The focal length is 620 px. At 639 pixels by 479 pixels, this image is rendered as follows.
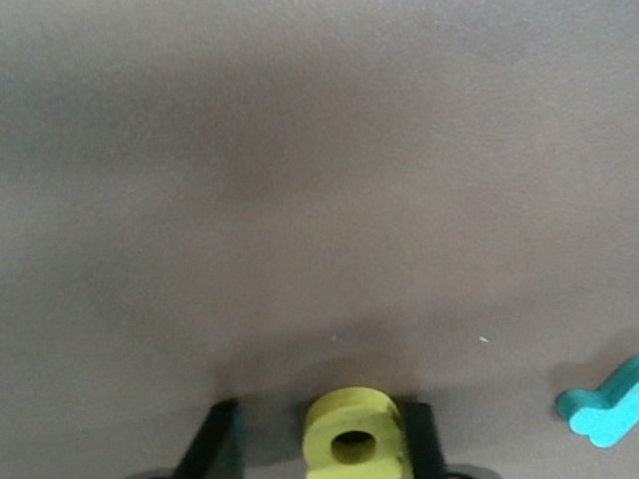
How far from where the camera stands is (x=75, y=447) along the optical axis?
0.162 m

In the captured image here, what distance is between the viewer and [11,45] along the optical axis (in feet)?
0.410

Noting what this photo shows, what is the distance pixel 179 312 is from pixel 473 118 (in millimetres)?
80

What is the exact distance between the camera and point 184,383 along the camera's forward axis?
155 millimetres

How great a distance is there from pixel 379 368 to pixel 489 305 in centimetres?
3.1

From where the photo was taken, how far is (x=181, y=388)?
15.6 centimetres

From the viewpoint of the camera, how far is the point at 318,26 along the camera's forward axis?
124 mm

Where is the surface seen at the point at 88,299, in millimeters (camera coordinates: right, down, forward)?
(-53, 14, 146)

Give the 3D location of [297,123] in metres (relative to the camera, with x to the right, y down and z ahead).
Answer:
(-0.004, -0.025, 0.132)

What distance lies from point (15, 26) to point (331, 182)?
7.1cm

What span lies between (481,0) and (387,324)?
0.252ft

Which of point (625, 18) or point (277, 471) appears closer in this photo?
point (625, 18)

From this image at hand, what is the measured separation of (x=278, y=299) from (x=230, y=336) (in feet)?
0.049

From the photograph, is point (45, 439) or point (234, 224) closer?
point (234, 224)

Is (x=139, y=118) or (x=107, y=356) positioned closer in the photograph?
(x=139, y=118)

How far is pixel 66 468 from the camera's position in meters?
0.164

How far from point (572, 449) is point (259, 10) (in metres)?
0.138

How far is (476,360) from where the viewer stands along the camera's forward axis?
15.5 cm

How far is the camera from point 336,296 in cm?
14.7

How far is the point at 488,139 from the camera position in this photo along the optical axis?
134 millimetres

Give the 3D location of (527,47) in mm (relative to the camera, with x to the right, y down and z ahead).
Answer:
(44, -41, 126)
